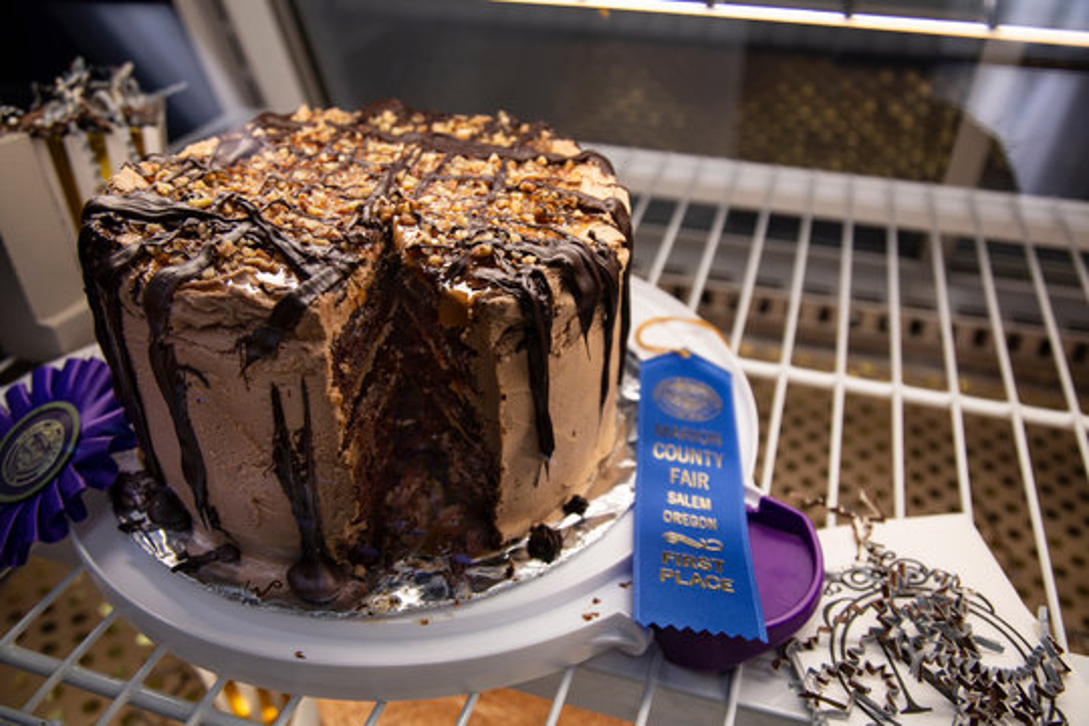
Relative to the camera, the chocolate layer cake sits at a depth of 46.8 cm.
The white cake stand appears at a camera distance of 44.6 cm.
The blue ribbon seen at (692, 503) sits 49.5 cm from the camera.
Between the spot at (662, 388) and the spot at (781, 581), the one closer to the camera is the spot at (781, 581).
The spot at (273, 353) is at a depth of 42.5 cm.
